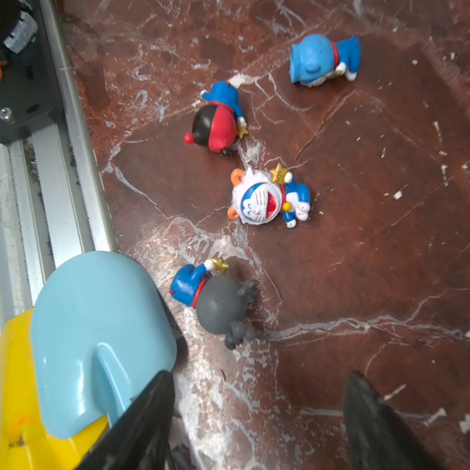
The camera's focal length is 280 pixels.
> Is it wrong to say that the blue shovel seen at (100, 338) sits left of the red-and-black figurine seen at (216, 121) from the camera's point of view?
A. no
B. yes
A. no
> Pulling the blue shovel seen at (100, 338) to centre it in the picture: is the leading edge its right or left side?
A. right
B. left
A. right
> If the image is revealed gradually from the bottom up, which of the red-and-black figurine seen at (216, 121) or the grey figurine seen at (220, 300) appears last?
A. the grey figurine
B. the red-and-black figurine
B. the red-and-black figurine
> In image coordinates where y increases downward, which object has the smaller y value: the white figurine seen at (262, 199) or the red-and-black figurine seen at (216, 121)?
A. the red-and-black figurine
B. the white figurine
A. the red-and-black figurine
